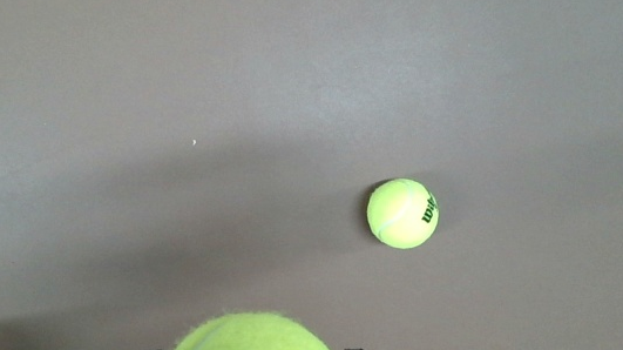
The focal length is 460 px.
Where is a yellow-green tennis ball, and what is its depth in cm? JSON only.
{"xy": [401, 211], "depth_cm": 41.9}
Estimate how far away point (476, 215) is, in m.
0.480
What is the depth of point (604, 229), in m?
0.483
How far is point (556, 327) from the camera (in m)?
0.500
